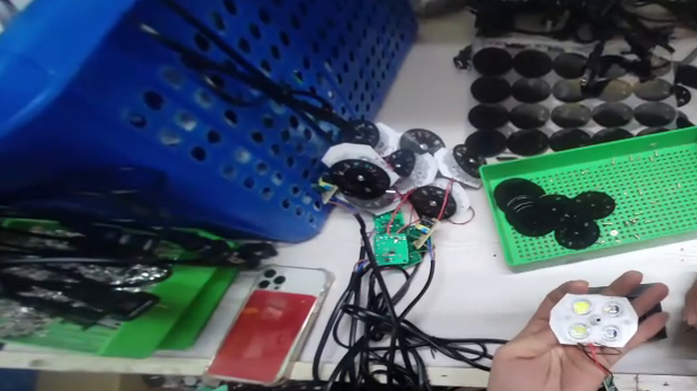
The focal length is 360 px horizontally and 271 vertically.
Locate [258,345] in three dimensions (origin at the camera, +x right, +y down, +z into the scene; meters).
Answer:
(-0.100, 0.210, 0.462)

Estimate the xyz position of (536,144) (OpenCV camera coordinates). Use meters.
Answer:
(0.190, -0.092, 0.416)

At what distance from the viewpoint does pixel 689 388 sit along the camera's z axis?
179 millimetres

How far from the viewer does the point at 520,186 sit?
1.257 feet

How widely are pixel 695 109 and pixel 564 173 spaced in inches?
7.61

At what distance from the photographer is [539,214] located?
0.350 metres

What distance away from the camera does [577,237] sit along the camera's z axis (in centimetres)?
31.4

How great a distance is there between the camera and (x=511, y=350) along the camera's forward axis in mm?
211

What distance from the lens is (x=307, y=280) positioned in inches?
17.20

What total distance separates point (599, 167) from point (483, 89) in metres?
0.203

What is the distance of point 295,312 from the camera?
0.474 metres

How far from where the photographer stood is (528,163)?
0.388 meters

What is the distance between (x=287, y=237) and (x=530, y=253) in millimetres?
254

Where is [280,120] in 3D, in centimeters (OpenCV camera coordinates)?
(-4.4, -7.5, 40.3)

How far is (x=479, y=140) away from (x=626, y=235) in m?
0.231

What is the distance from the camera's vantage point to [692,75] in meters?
0.361
